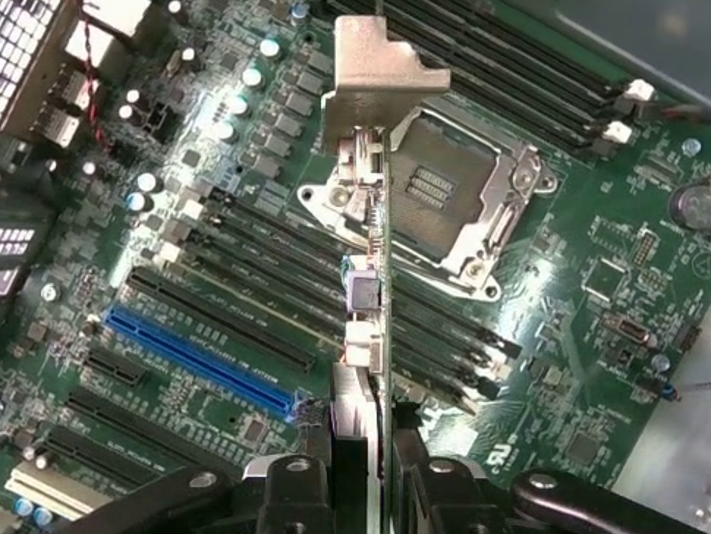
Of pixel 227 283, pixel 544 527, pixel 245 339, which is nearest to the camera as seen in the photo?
pixel 544 527

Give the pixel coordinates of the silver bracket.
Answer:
(374, 74)

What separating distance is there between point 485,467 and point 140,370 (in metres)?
0.17

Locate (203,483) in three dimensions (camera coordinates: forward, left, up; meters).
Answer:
(0.100, 0.027, -0.038)

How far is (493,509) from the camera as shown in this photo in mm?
91

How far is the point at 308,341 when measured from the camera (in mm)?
262

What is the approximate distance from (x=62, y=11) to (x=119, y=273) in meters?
0.11

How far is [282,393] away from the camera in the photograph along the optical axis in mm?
256

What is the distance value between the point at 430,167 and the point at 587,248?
8.2 cm

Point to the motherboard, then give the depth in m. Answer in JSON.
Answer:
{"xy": [197, 162], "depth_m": 0.253}

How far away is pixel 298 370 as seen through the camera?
260 mm

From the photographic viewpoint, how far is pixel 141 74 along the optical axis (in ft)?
0.82

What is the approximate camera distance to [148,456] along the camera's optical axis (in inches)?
10.17

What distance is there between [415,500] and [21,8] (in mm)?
204

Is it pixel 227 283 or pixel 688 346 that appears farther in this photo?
pixel 688 346

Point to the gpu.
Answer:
(364,310)

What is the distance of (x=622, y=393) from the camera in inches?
10.85

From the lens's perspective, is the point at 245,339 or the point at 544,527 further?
the point at 245,339

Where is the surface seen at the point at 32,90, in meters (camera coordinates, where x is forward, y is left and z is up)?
(0.221, 0.129, 0.071)

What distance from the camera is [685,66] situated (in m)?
0.25
